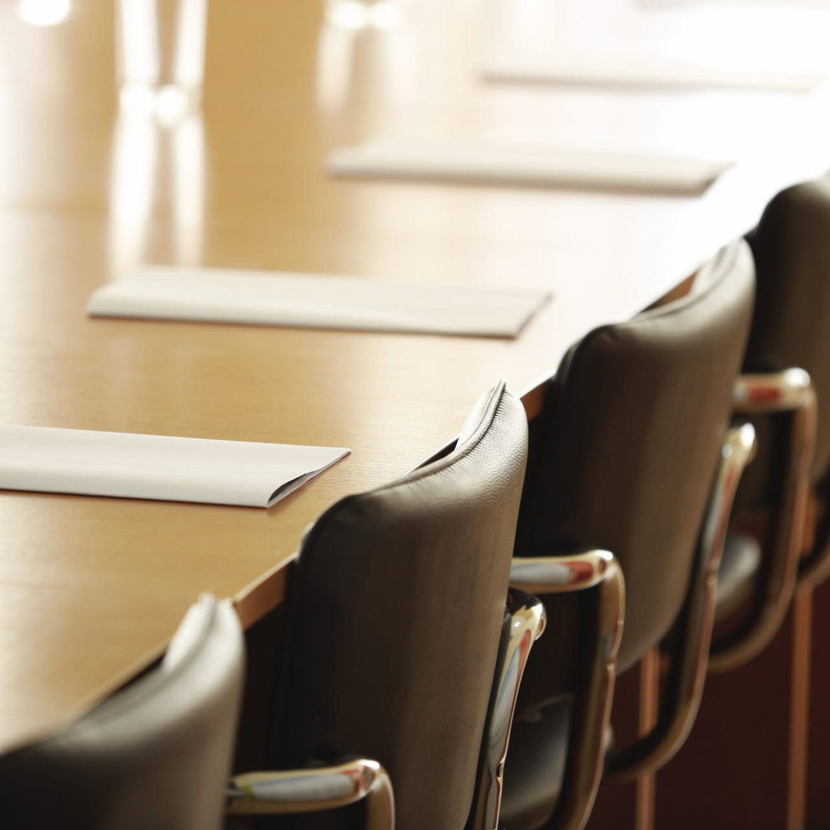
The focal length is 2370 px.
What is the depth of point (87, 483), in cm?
121.6
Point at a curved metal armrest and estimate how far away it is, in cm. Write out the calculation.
Pixel: (692, 622)
Edge pixels: (647, 772), (747, 423)
Apparent span = √((747 - 647)² + (772 - 423)²) = 363 px
True span ≈ 24.7 cm
Depth = focal length × true span / apparent span = 2370 × 24.7 / 363 = 161.3 cm
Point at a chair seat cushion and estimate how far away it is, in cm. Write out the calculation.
Pixel: (736, 573)
Edge pixels: (720, 621), (746, 534)
Apparent span = √((746 - 720)² + (621 - 534)²) = 91 px
True span ≈ 6.9 cm
Depth = focal length × true span / apparent span = 2370 × 6.9 / 91 = 179.7 cm
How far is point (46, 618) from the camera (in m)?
1.088
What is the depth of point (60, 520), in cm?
118.3
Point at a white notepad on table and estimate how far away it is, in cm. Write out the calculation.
Pixel: (316, 303)
Edge pixels: (94, 293), (536, 310)
Apparent span = √((536 - 94)² + (310 - 293)²) = 442 px
True span ≈ 29.2 cm
Depth = focal length × true span / apparent span = 2370 × 29.2 / 442 = 156.6 cm
